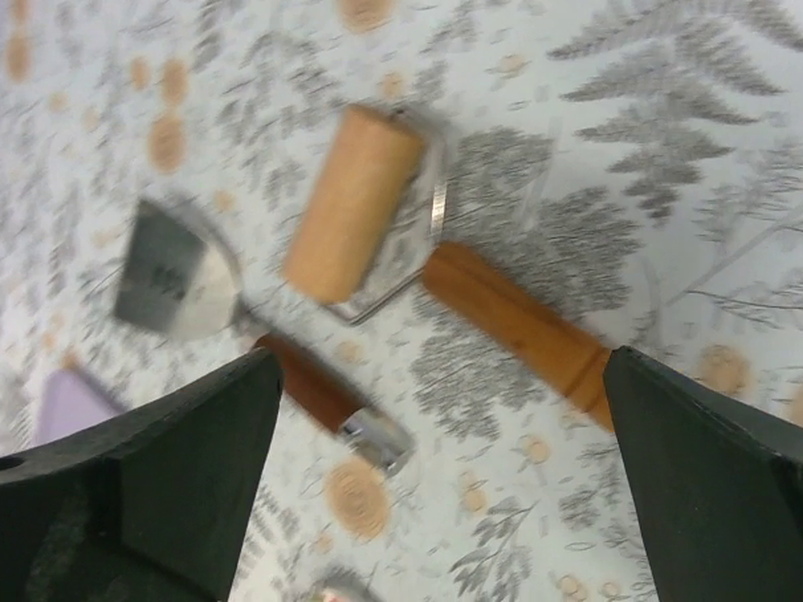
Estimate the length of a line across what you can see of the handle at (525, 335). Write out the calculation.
Physical size ≈ 2.5 cm
Endpoints: (512, 353), (548, 307)
Size in pixels = sqrt((548 - 512)^2 + (353 - 307)^2) = 58 px
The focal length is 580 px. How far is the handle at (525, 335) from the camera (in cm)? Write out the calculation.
Distance from the camera = focal length * physical size / size in pixels = 580 * 2.5 / 58 = 25.0 cm
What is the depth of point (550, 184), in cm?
25.7
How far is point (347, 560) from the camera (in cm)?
34.2
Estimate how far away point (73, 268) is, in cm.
45.5
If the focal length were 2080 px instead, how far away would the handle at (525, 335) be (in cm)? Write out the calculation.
Distance from the camera = focal length * physical size / size in pixels = 2080 * 2.5 / 58 = 89.7 cm
